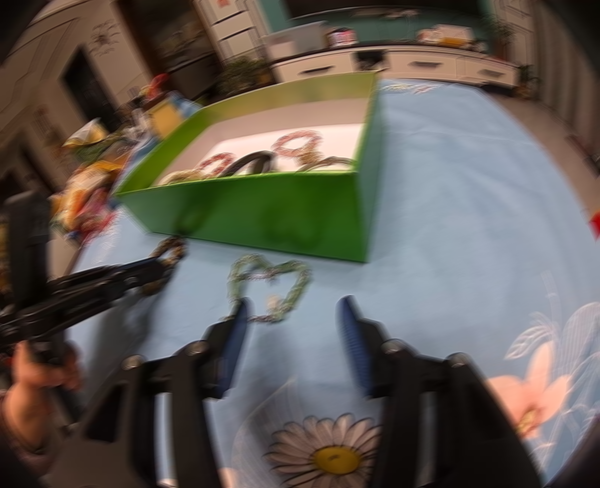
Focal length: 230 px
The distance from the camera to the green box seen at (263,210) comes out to 5.4 inches.
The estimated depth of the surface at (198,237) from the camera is 8.2 inches.
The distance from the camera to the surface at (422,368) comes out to 2.6 inches.
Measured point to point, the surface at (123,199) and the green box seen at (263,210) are 7.4 inches apart.
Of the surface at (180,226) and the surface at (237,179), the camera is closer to the surface at (237,179).
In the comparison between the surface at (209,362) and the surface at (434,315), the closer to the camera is the surface at (209,362).
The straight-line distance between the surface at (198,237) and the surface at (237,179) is 4.4 inches.
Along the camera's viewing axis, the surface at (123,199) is 8.0 inches out.
